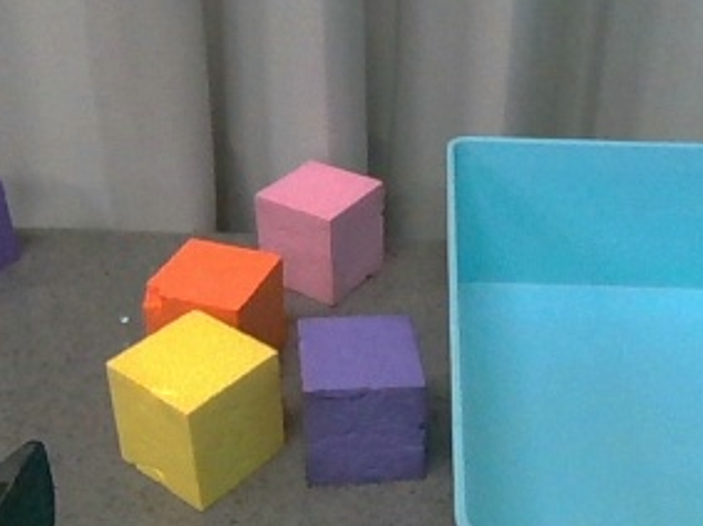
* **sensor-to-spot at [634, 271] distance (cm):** 63.6
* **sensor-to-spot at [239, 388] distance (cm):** 46.4
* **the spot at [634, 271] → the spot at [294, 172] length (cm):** 23.1
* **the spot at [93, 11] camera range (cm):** 62.9
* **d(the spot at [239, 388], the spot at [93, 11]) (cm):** 29.7
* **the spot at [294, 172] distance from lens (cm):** 65.8
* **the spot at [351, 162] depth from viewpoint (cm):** 68.8
